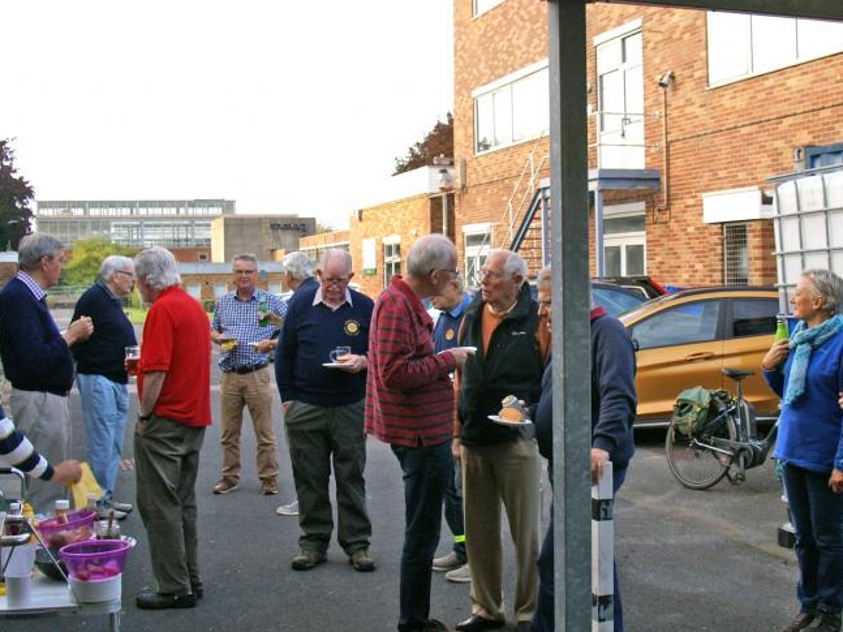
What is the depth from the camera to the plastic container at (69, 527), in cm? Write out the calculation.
Edges: (37, 535), (95, 514)
Real span across the view ≈ 27.2 cm
Span in pixels = √((95 − 37)² + (535 − 514)²) = 62 px
Focal length ≈ 1140 px
Depth = focal length × real span / span in pixels = 1140 × 27.2 / 62 = 500.1 cm
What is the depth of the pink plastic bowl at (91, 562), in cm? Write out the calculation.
Edges: (59, 555), (132, 544)
Real span across the view ≈ 29.8 cm
Span in pixels = √((132 − 59)² + (555 − 544)²) = 74 px
Depth = focal length × real span / span in pixels = 1140 × 29.8 / 74 = 459.1 cm
